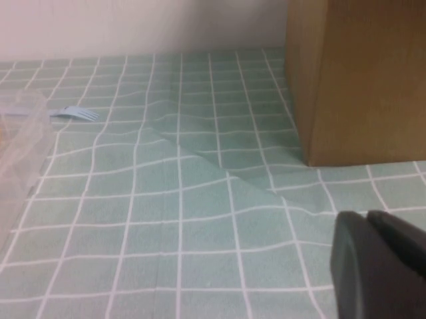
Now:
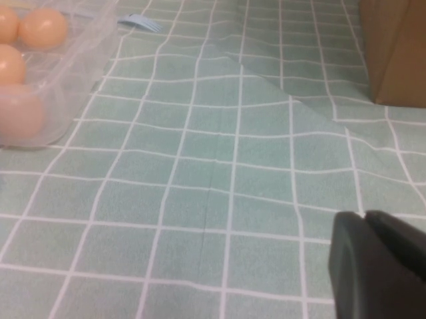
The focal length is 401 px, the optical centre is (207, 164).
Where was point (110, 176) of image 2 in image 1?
[51, 292]
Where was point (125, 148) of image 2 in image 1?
[66, 256]
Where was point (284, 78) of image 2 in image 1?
[222, 151]
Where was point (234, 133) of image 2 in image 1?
[178, 219]
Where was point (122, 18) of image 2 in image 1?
[58, 112]
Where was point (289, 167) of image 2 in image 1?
[234, 247]
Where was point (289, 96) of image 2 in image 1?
[227, 173]
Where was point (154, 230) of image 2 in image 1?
out of view
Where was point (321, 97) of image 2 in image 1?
[258, 167]
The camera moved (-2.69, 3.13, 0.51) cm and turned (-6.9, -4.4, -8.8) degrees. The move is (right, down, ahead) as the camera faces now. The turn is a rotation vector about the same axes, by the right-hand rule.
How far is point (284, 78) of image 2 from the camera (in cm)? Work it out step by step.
In image 1: (222, 151)
Lens distortion: small
Without the rotation = (222, 151) rotated by (6.9, 4.4, 8.8) degrees = (259, 107)
Parallax in y = 107 − 78 = 29 px
Pixels from centre = 107 − 164 = -57 px
Depth = (focal length × move down − pixels from centre × move ahead) ÷ parallax = (401 × 3.13 − (-57) × 0.51) ÷ 29 = (1255.13 − (-29.07)) ÷ 29 = 1284.2 ÷ 29 = 44.3 cm
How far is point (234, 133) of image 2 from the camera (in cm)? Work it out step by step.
In image 1: (178, 219)
Lens distortion: small
Without the rotation = (178, 219) rotated by (6.9, 4.4, 8.8) degrees = (205, 168)
Parallax in y = 168 − 133 = 35 px
Pixels from centre = 168 − 164 = 4 px
Depth = (focal length × move down − pixels from centre × move ahead) ÷ parallax = (401 × 3.13 − 4 × 0.51) ÷ 35 = (1255.13 − 2.04) ÷ 35 = 1253.09 ÷ 35 = 35.8 cm
